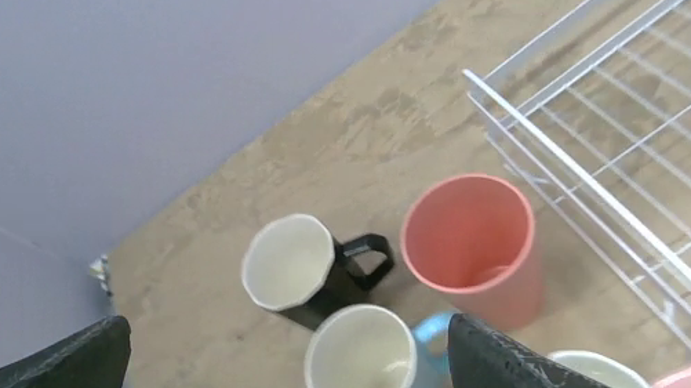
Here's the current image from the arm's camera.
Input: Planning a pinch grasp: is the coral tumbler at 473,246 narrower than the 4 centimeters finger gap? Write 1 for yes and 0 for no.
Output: 0
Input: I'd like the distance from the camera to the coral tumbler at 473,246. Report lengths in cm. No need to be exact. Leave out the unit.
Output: 42
